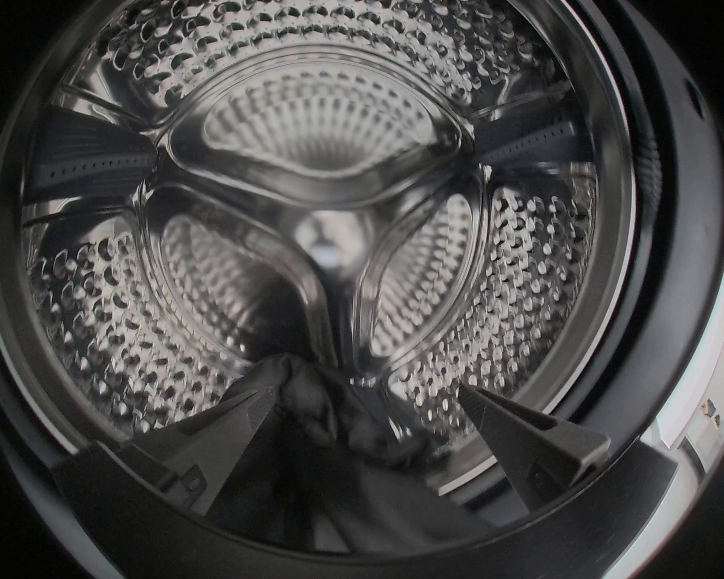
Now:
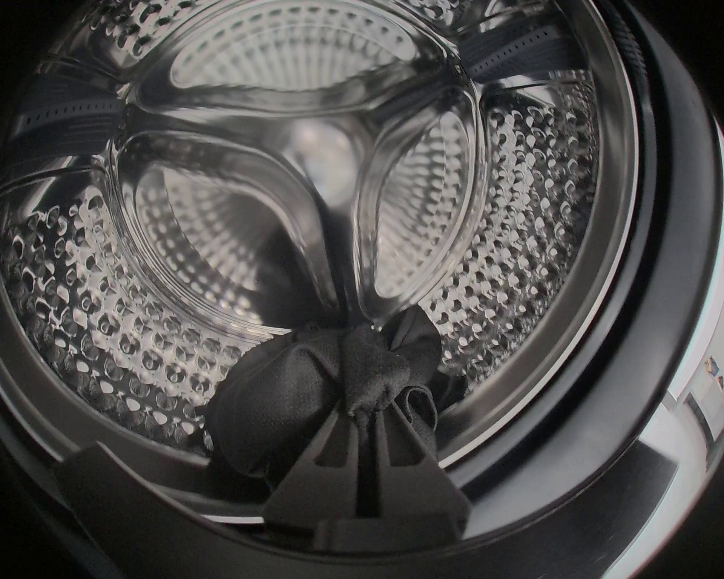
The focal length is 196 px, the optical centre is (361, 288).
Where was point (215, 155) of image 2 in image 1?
[236, 224]
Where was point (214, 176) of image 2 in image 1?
[233, 239]
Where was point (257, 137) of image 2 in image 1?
[275, 218]
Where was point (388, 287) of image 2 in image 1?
[383, 345]
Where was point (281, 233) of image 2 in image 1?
[290, 301]
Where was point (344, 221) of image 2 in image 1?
[347, 298]
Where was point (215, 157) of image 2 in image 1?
[235, 225]
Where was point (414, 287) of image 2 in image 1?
[407, 348]
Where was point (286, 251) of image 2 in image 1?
[293, 316]
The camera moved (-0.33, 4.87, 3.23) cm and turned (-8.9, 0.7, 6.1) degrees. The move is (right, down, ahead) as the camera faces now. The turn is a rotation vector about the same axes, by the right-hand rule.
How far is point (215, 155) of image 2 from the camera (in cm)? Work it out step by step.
In image 1: (236, 224)
Lens distortion: too large to triangulate
Depth ≈ 14.1 cm
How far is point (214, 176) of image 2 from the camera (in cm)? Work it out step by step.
In image 1: (233, 239)
Lens distortion: too large to triangulate
Depth ≈ 15.2 cm
